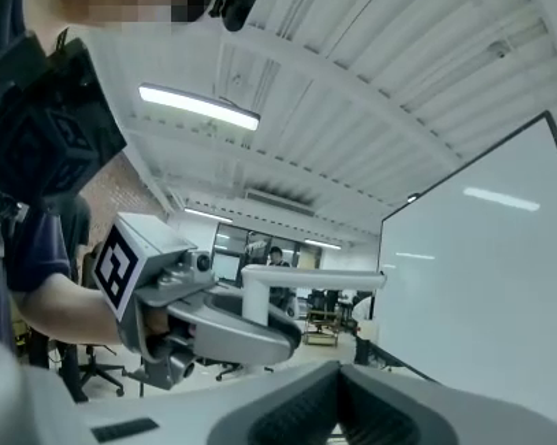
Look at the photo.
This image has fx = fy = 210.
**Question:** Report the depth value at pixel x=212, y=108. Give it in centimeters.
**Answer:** 182.9 centimeters

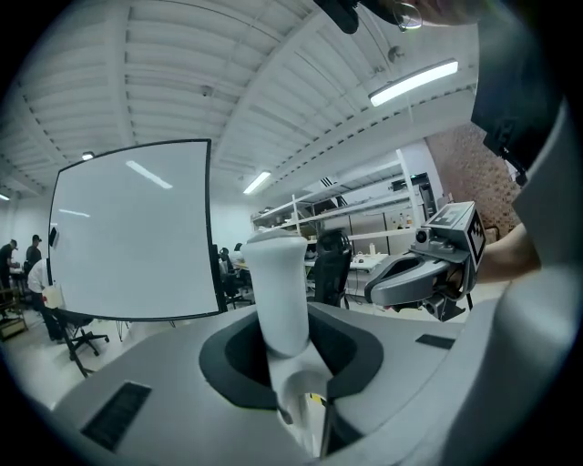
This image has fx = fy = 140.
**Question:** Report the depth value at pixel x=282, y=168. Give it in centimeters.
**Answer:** 318.1 centimeters

